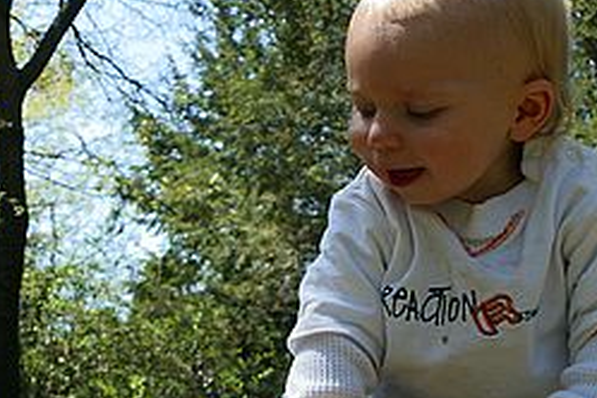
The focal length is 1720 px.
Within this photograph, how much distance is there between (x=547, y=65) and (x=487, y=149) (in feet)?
0.66

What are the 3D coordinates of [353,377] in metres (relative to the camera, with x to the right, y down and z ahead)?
(0.10, 0.32, 3.13)

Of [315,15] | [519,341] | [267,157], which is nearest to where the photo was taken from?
[519,341]

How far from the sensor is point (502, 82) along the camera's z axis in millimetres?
3182

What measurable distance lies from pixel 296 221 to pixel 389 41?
25468 mm

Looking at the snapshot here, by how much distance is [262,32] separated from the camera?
28673 mm

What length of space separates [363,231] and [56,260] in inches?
943

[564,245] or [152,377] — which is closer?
[564,245]

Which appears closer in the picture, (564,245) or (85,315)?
(564,245)

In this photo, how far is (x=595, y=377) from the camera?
3026mm

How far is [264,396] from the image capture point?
18148mm

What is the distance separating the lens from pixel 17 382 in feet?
56.2

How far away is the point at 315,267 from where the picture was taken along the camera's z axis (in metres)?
3.34

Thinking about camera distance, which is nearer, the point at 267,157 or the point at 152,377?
the point at 152,377

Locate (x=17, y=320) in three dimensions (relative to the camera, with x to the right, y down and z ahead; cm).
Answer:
(-285, 123, 1739)

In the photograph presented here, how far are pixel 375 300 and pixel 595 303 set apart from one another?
41cm

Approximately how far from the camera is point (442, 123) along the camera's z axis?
315cm

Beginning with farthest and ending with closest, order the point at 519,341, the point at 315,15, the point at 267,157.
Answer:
1. the point at 267,157
2. the point at 315,15
3. the point at 519,341

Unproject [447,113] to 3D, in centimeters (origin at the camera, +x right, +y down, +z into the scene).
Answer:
(27, -15, 314)

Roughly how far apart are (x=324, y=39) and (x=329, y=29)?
1.16 meters

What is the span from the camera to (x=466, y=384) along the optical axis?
322cm

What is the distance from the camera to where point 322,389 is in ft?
10.1

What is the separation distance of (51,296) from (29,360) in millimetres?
1307
